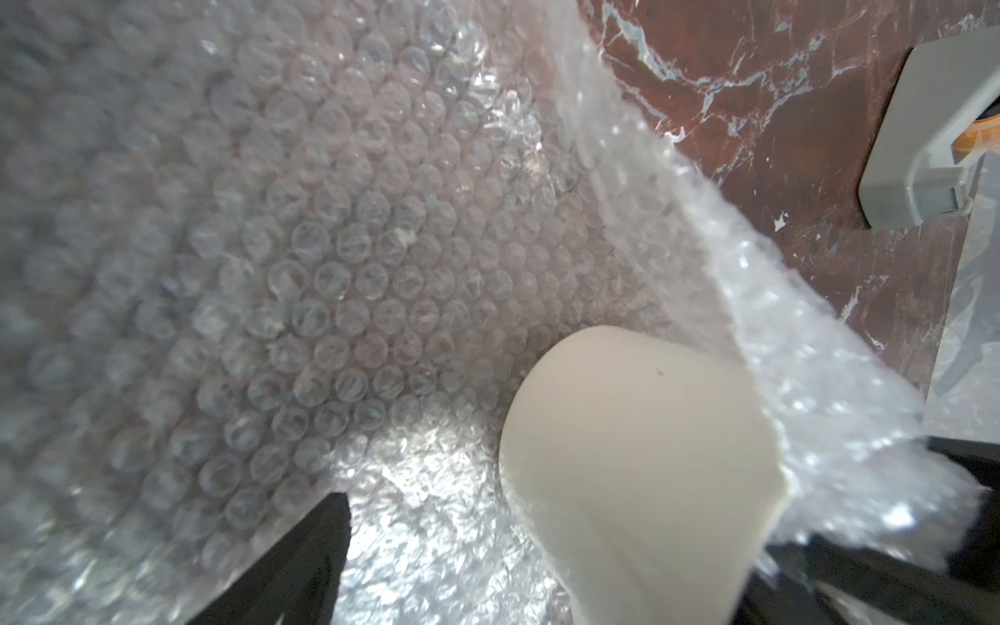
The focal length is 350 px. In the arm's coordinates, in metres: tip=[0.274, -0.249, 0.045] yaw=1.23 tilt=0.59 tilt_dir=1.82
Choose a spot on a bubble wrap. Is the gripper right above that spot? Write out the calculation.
Bubble wrap: at (328, 202)
Where the gripper would land: (452, 451)
Error right in the picture ≈ -0.035 m
Error up in the picture ≈ 0.077 m
Picture right, in the arm's axes = (cos(yaw), sin(yaw)) = (cos(1.23), sin(1.23)) = (0.334, 0.942)
Picture up, in the arm's axes = (-sin(yaw), cos(yaw)) = (-0.942, 0.334)
Move = error right × picture right + error up × picture up = -0.035 × (0.334, 0.942) + 0.077 × (-0.942, 0.334) = (-0.084, -0.007) m
Goal = tip + move = (0.274, -0.249) + (-0.084, -0.007) = (0.190, -0.256) m
Length of the move = √((-0.084)² + (-0.007)²) = 0.084 m
Lined up (within 0.02 m)? 0.084 ≥ 0.02, so no
